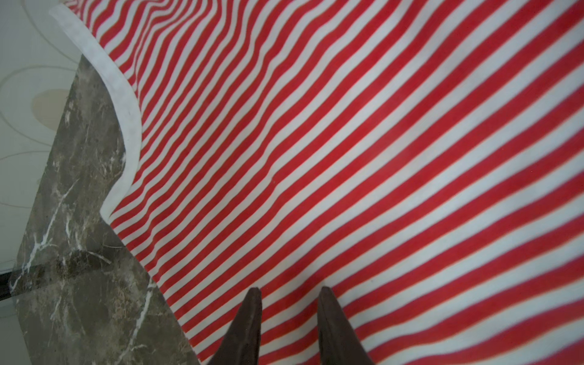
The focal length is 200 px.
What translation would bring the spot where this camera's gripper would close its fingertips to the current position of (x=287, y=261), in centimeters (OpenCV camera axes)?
(0.0, -1.2, 1.4)

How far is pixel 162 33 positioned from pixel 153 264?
0.156m

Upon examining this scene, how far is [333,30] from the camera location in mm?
95

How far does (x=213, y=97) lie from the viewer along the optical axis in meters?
0.127

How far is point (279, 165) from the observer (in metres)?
0.108

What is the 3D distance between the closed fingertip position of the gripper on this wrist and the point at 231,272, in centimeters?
4.5

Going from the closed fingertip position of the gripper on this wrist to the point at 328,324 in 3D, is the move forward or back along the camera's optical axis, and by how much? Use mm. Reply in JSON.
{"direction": "back", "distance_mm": 22}

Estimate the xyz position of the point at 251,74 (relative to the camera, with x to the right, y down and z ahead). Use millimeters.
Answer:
(-22, -57, 115)

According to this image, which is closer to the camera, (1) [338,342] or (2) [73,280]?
(1) [338,342]

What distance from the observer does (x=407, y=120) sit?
84 millimetres

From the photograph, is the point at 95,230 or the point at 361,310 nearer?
the point at 361,310

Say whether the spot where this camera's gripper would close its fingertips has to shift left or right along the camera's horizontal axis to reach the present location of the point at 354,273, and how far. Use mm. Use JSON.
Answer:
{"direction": "right", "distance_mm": 30}

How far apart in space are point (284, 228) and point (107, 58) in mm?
197

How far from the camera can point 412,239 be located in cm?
8.3

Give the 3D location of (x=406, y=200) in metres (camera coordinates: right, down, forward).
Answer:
(0.049, 0.007, 0.085)

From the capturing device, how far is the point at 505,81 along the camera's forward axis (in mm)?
71

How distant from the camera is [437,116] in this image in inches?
3.12

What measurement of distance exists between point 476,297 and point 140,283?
0.210m

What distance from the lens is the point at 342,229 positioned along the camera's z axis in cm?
9.7

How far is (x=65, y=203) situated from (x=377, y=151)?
30.7 cm

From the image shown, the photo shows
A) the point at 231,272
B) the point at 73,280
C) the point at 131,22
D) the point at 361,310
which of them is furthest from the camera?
the point at 73,280

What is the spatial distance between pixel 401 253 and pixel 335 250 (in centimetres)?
2.8

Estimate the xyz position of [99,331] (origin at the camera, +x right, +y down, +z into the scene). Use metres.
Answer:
(-0.183, 0.133, 0.196)

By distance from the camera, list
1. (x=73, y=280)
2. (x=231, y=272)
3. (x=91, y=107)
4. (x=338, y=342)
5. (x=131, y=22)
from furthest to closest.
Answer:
1. (x=73, y=280)
2. (x=91, y=107)
3. (x=131, y=22)
4. (x=231, y=272)
5. (x=338, y=342)

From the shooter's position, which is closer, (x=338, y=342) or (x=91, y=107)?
(x=338, y=342)

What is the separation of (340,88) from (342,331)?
92mm

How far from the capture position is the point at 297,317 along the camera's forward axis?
0.344ft
